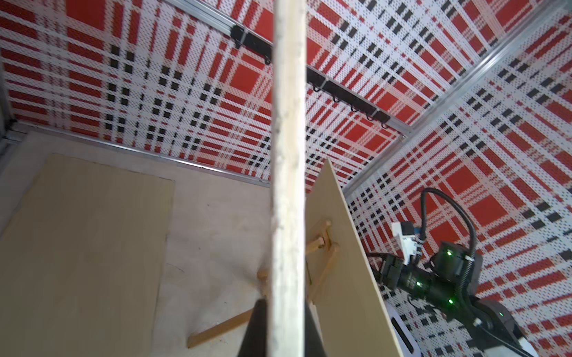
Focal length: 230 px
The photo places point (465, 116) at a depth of 81.8 cm.
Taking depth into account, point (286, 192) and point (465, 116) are 99.6 cm apart.
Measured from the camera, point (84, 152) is 62.9 cm away.
